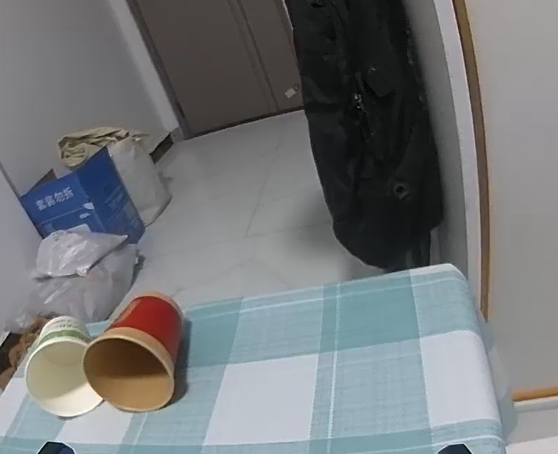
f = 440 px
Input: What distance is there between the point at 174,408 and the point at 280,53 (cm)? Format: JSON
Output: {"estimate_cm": 232.4}
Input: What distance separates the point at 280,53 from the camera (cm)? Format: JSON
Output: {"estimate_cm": 233.3}
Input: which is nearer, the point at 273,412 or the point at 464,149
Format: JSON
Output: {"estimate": "point at 273,412"}
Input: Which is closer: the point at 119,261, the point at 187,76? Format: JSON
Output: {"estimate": "point at 119,261"}
